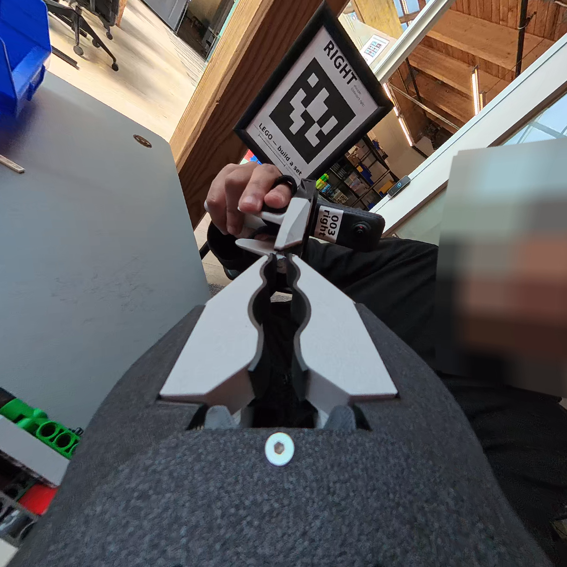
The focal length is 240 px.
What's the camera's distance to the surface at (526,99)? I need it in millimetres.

It's roughly 1293 mm from the lens.

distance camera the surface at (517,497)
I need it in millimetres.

It's 270 mm away.

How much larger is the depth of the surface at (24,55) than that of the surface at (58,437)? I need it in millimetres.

Looks like 249 mm.

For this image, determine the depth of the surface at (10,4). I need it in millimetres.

That's 324 mm.

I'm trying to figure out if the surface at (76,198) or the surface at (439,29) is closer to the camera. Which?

The surface at (76,198) sits closer.

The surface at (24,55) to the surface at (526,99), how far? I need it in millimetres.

The distance is about 2056 mm.

